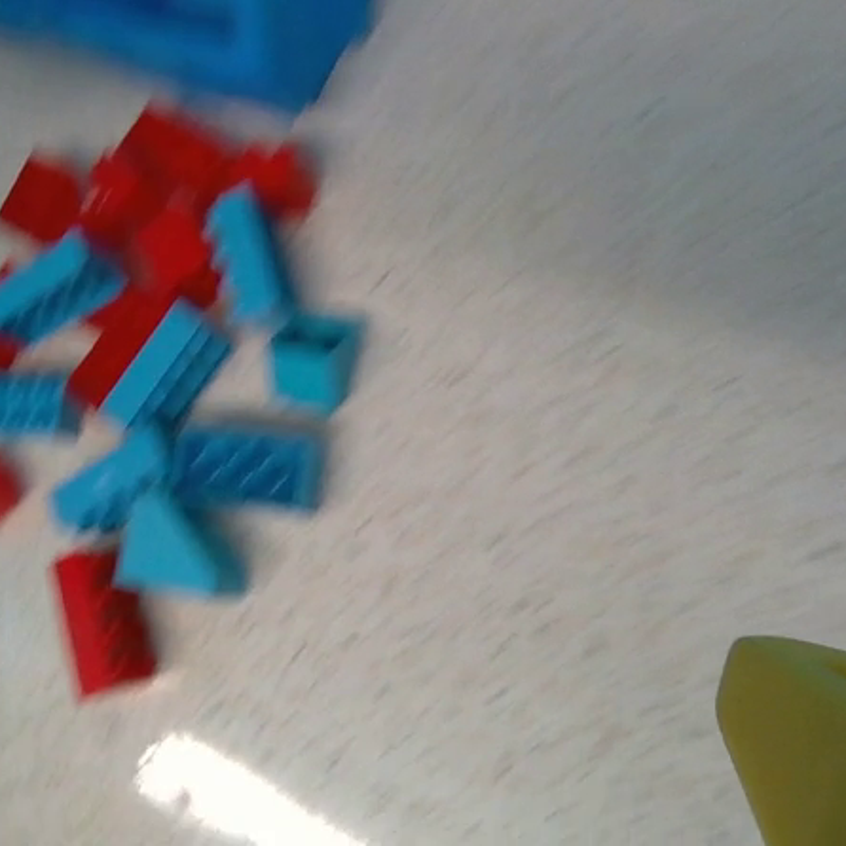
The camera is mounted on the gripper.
The straight-line distance between the gripper tips and the red lego seen at (101, 617) is 0.26 meters.
The arm's lateral step to align the jaws with the blue brick seen at (67, 281) is 0.13 meters to the left.
Along the gripper's pointing direction, the blue brick seen at (67, 281) lies ahead of the fingertips by 0.27 meters.
